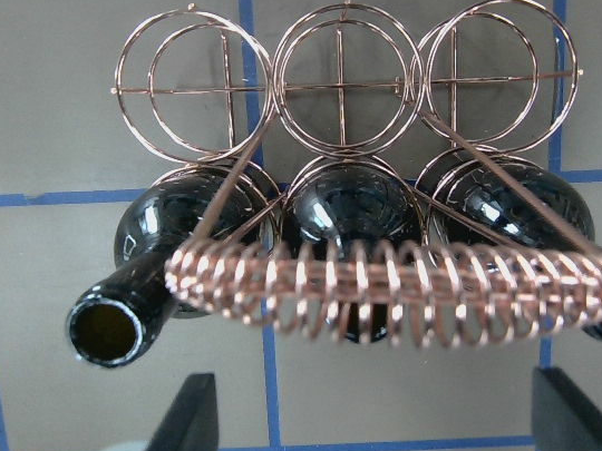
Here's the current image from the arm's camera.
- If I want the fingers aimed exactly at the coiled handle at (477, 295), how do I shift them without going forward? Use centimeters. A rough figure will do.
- Right: 1 cm, then up: 5 cm
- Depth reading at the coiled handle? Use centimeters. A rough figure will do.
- 9 cm
